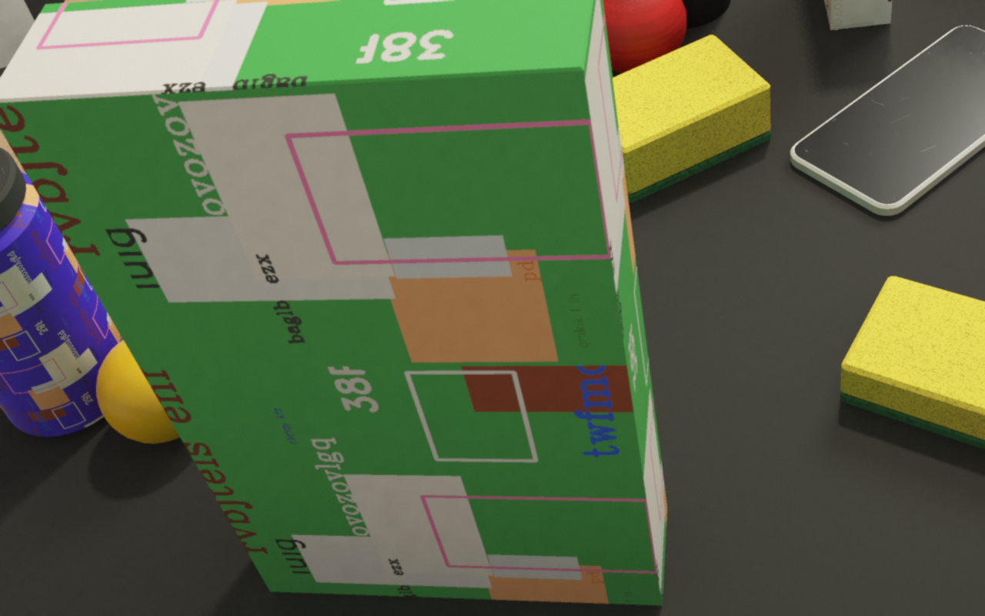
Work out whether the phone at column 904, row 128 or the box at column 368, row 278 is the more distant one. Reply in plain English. The phone is the more distant one.
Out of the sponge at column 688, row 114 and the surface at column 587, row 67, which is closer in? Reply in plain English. It looks like the surface at column 587, row 67 is nearer.
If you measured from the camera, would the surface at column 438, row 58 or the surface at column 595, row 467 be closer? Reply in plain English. The surface at column 438, row 58, by the look of it.
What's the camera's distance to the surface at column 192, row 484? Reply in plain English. Its depth is about 64.0 cm.
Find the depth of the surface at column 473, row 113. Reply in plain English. Depth: 35.8 cm.
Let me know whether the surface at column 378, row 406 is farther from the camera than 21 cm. Yep.
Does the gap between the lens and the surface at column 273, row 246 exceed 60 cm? Nope.
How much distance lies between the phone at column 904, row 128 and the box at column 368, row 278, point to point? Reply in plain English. About 41.1 cm, straight-line.
